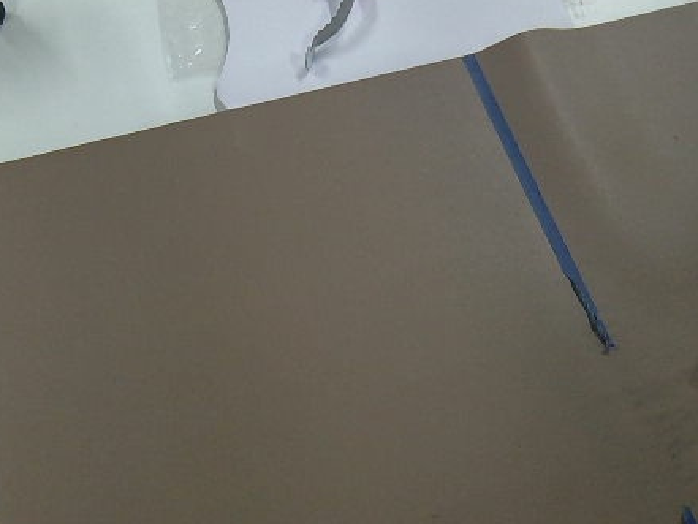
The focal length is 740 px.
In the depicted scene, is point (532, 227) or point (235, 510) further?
point (532, 227)

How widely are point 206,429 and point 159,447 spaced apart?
3.1 centimetres

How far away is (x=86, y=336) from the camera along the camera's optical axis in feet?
1.546

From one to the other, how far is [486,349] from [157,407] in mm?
214

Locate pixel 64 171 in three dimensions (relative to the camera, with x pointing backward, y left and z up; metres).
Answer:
(-0.525, 0.204, 0.065)

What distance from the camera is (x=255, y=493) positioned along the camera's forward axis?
0.432 meters

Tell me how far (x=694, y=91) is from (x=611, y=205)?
0.128m

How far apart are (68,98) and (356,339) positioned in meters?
0.394

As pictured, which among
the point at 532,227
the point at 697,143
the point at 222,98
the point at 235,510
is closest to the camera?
the point at 235,510

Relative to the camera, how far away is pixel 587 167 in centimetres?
54.7

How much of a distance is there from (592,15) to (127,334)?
1.821ft

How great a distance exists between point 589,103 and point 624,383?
8.66 inches

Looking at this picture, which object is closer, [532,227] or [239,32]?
[532,227]

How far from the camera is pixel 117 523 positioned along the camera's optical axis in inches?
16.54

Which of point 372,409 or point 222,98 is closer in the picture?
point 372,409

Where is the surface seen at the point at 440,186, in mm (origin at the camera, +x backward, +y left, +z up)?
(-534, -65, 54)

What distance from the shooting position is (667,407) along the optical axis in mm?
468

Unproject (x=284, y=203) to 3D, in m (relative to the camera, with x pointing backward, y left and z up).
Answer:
(-0.522, 0.046, 0.041)

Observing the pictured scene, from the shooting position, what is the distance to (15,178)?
521 mm

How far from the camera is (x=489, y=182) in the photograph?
1.762ft

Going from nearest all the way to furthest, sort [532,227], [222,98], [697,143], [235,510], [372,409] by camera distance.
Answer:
[235,510]
[372,409]
[532,227]
[697,143]
[222,98]

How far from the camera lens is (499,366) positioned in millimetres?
475

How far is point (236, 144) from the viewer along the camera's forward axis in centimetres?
54.2
